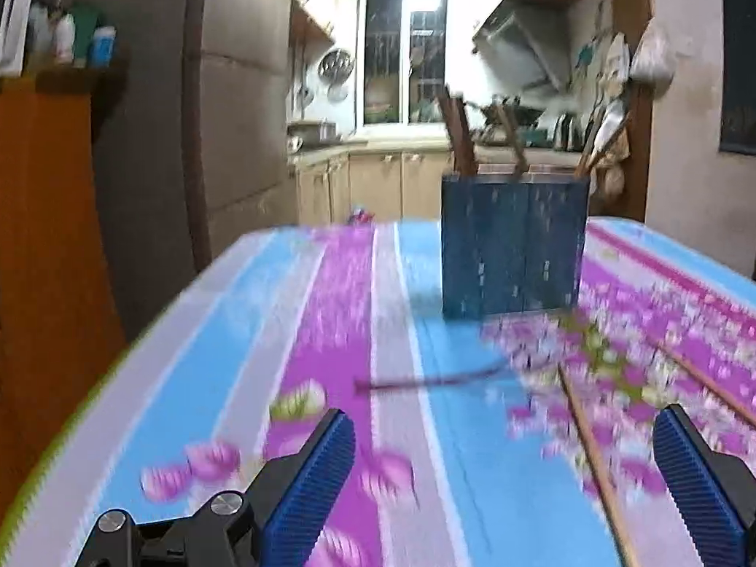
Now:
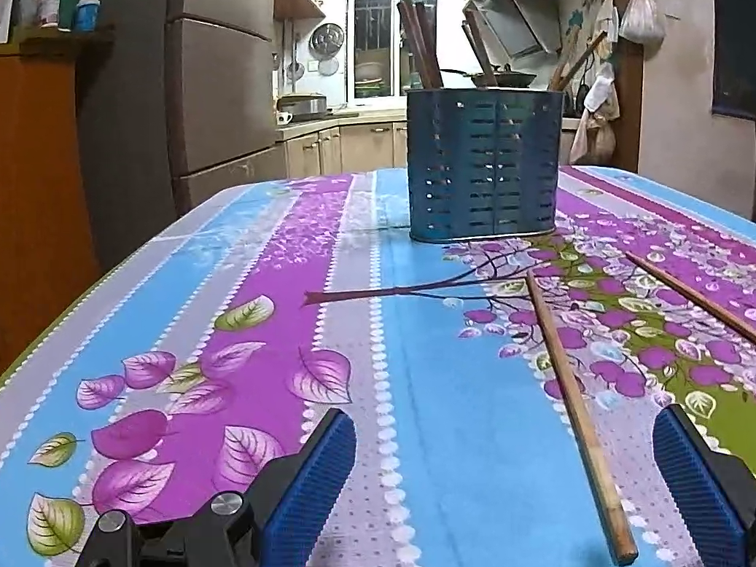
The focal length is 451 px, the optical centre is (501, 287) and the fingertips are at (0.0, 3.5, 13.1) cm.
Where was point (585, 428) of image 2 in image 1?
[619, 525]
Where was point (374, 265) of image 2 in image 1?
[413, 349]
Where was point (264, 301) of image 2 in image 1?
[314, 387]
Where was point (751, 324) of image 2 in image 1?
out of view
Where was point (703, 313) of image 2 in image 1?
[716, 402]
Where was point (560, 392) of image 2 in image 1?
[596, 490]
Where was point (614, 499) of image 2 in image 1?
out of view
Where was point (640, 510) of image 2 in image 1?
out of view
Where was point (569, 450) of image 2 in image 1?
[607, 547]
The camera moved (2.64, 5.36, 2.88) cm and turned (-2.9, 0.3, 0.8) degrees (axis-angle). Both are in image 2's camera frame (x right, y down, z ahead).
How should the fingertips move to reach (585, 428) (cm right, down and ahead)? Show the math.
Same point in image 1: (619, 525)
Lens distortion: too large to triangulate
Estimated depth ~ 18.4 cm
Right of the camera ~ 3.6 cm
Down from the camera ~ 6.0 cm
From the fingertips = (right, down, depth) - fingertips = (3.6, 6.0, 18.4) - (0.0, 3.5, 13.1) = (3.6, 2.5, 5.3) cm
Would closing now pinch that exact spot? no
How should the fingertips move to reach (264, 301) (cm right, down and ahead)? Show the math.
Same point in image 1: (314, 387)
Lens distortion: too large to triangulate
Estimated depth ~ 29.1 cm
Right of the camera ~ -17.0 cm
Down from the camera ~ 1.0 cm
From the fingertips = (right, down, depth) - fingertips = (-17.0, 1.0, 29.1) - (0.0, 3.5, 13.1) = (-17.0, -2.5, 16.0) cm
Would closing now pinch that exact spot? no
